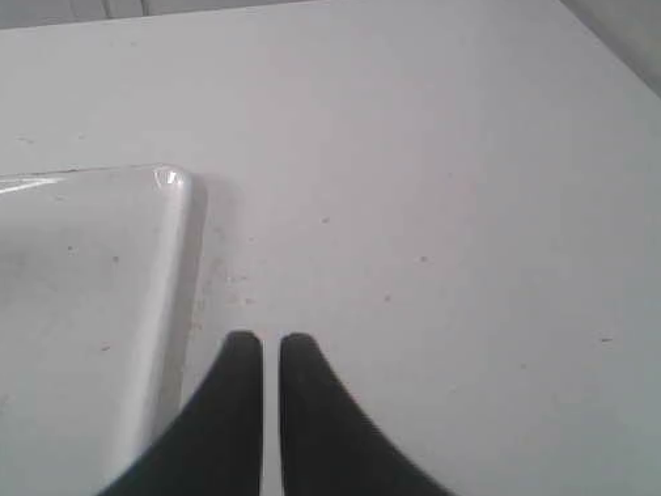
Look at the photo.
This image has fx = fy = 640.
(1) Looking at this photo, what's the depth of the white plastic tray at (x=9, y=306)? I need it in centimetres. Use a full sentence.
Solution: Measured from the camera, the white plastic tray is 37.0 cm away.
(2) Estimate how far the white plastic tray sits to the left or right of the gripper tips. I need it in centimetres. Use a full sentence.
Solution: The side offset from the fingertips to the white plastic tray works out to 14.3 cm to the left.
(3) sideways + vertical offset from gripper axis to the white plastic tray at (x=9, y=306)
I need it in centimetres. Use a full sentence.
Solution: The in-plane displacement from the gripper axis to the white plastic tray at (x=9, y=306) amounts to 14.3 cm to the left and 11.1 cm down.
